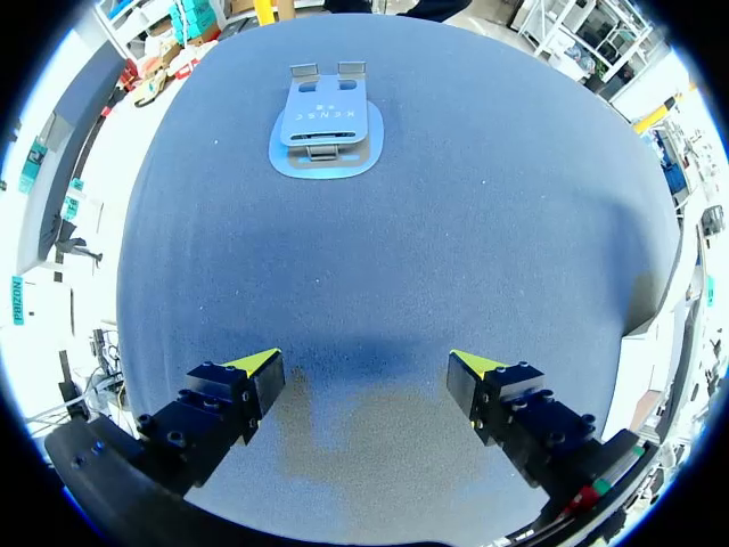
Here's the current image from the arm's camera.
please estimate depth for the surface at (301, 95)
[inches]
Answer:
5.5 inches.
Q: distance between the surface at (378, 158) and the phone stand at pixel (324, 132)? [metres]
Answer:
0.041 metres.
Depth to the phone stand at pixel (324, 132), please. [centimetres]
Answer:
13.4 centimetres.
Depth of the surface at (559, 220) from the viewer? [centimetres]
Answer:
15.5 centimetres.
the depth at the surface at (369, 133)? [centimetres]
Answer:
15.5 centimetres.
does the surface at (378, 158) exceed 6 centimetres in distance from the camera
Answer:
Yes.
